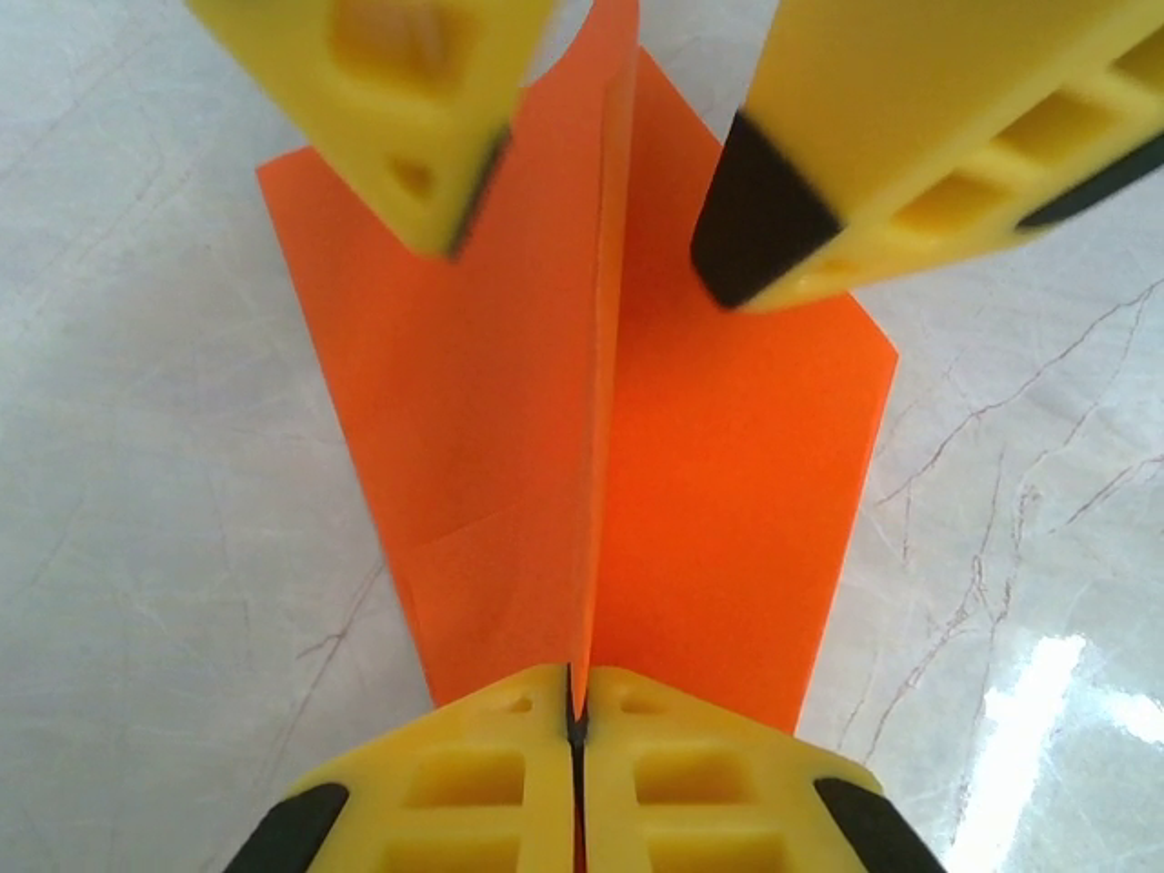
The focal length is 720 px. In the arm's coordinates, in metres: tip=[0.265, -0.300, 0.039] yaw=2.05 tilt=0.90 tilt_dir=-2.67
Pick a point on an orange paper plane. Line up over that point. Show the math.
Orange paper plane: pixel (728, 491)
Spot straight below the gripper: (576, 721)
Error right in the picture ≈ 0.027 m
Error up in the picture ≈ 0.038 m
Picture right, in the arm's axes = (cos(yaw), sin(yaw)) = (cos(2.05), sin(2.05)) = (-0.461, 0.887)
Picture up, in the arm's axes = (-sin(yaw), cos(yaw)) = (-0.887, -0.461)
Move = error right * picture right + error up * picture up = 0.027 * (-0.461, 0.887) + 0.038 * (-0.887, -0.461) = (-0.046, 0.006) m
Target = tip + move = (0.265, -0.300) + (-0.046, 0.006) = (0.219, -0.294) m
Length of the move = sqrt((-0.046)^2 + 0.006^2) = 0.046 m
Lined up before the move (within 0.02 m)? 0.046 >= 0.02, so no
